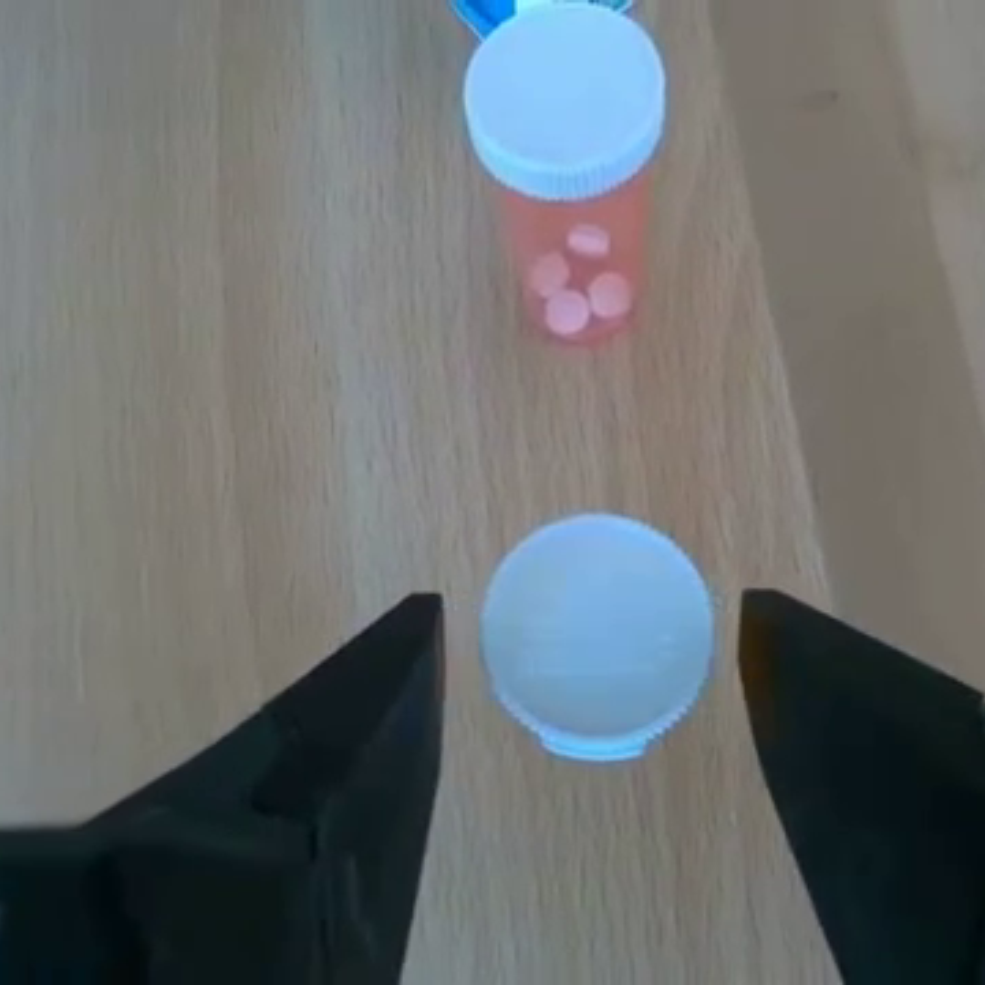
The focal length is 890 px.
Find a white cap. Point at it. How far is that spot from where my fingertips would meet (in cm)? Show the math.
Where the fingertips would meet: pixel (602, 637), depth ~ 10.9 cm
White cap: pixel (597, 619), depth ~ 9.9 cm
Forward = object depth - fingertip depth = 9.9 - 10.9 = -1.0 cm
Right of the fingertips ~ -0.1 cm
Down from the fingertips ~ -0.4 cm
Total distance = sqrt(forward**2 + right**2 + down**2) = sqrt((-1.0)**2 + (-0.1)**2 + (-0.4)**2) = 1.1 cm
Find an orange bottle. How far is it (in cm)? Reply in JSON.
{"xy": [567, 83], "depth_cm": 11.8}
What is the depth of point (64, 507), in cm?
18.0
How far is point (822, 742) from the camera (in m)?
0.085
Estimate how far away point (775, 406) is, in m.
0.166
